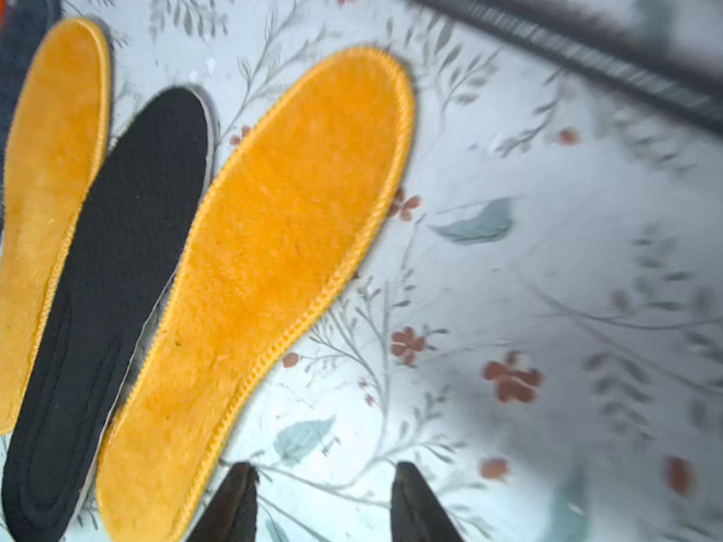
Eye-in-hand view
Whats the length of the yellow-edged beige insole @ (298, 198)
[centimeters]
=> approx. 24.0 cm
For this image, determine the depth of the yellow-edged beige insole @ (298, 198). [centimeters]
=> approx. 16.6 cm
